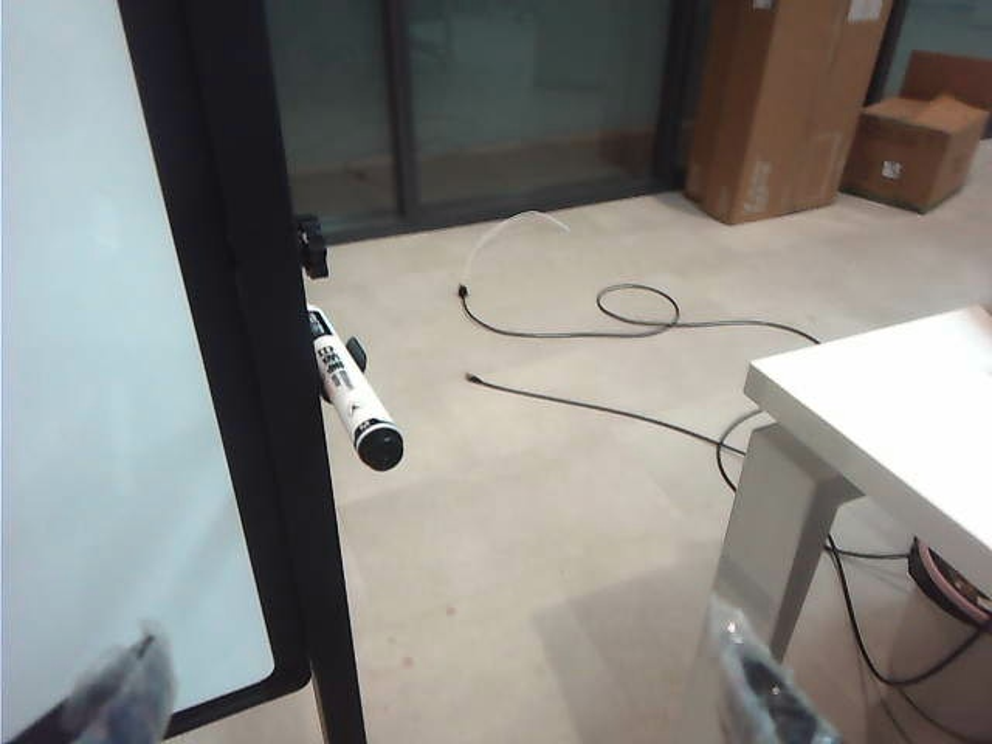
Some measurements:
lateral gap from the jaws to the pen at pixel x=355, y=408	left by 4.4 centimetres
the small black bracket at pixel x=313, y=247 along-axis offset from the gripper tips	16.6 centimetres
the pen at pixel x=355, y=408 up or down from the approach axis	down
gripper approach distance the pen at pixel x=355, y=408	13.2 centimetres
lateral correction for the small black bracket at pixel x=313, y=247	left
